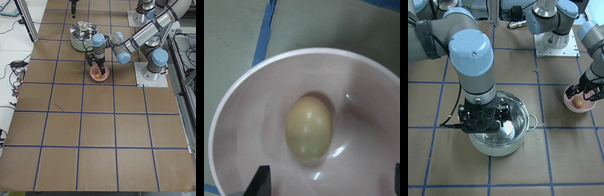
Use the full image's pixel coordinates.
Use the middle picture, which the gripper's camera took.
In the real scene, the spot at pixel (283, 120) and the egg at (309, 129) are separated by 4 cm, point to point.
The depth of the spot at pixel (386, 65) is 19 cm.
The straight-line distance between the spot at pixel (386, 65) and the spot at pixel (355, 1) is 6 cm.
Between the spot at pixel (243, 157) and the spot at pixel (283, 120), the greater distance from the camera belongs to the spot at pixel (283, 120).
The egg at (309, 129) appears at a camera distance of 17 cm.
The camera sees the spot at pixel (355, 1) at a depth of 18 cm.
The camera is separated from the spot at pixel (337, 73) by 16 cm.
